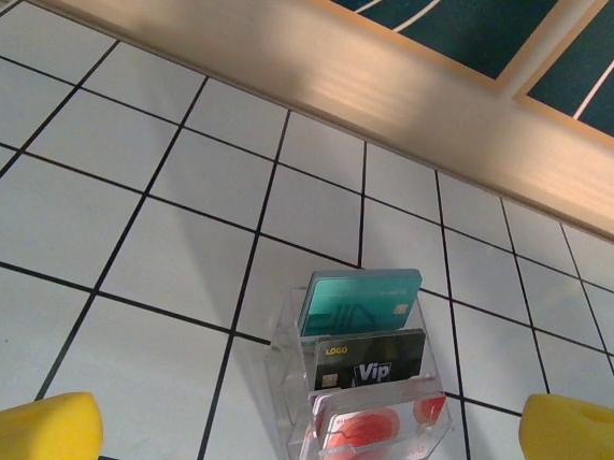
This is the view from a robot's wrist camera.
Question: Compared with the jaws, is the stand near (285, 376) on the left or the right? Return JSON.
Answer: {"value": "left"}

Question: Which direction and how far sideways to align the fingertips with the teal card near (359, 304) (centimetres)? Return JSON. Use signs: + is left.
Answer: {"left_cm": -3.6}

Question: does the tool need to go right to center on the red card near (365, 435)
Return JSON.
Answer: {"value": true}

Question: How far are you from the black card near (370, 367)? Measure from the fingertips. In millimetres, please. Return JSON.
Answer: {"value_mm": 199}

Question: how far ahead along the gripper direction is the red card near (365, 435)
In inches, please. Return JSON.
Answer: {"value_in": 4.6}

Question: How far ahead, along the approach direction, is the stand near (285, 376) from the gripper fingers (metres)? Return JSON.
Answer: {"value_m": 0.145}

